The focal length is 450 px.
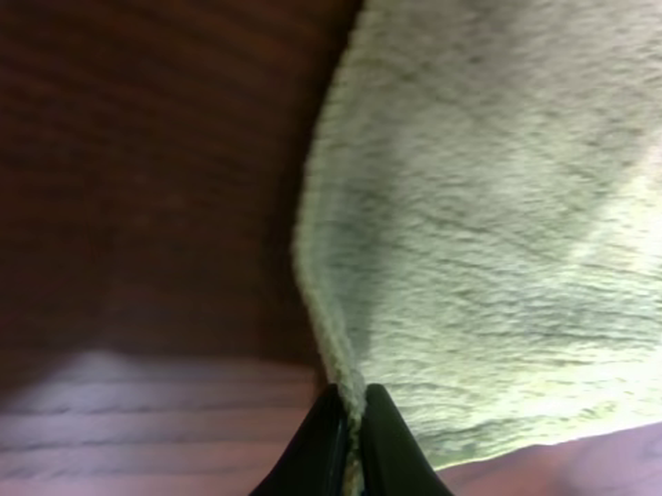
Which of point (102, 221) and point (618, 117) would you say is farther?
point (618, 117)

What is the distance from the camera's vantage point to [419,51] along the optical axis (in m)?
0.077

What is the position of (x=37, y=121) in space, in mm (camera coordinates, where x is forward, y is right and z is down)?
(60, -38, -16)

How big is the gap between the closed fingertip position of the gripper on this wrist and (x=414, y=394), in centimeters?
3.4

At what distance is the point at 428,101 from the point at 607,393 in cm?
16.9

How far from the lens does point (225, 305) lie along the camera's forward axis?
8.5 centimetres

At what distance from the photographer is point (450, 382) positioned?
0.127 metres

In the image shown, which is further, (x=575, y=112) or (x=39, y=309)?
(x=575, y=112)

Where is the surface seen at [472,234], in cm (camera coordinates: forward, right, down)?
(10.4, 3.3, -0.3)

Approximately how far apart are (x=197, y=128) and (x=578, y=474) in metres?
0.266

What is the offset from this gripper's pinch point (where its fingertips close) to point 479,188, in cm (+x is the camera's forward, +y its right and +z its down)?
(0.3, 3.0, -4.7)

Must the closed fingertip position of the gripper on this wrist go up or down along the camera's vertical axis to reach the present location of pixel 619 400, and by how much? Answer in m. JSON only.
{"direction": "down", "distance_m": 0.035}

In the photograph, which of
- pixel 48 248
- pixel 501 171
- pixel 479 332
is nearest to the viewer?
pixel 48 248

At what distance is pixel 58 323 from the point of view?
0.073 meters

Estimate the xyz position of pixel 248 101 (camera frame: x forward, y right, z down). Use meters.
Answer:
(0.070, -0.013, -0.023)

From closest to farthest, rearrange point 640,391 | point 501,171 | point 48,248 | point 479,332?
1. point 48,248
2. point 501,171
3. point 479,332
4. point 640,391

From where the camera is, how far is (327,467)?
61 millimetres

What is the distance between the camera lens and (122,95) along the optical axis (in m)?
0.062

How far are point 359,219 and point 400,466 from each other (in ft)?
0.149

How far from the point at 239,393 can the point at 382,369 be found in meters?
0.035

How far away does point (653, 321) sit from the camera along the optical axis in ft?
0.570

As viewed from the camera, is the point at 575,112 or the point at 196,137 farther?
the point at 575,112

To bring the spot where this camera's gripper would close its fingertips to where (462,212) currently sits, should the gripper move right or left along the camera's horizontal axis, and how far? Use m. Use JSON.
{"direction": "right", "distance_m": 0.026}

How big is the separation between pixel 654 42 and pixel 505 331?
81 mm

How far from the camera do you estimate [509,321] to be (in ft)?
0.414

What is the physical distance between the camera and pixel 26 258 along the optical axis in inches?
2.61

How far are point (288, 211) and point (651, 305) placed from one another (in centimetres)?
15.9
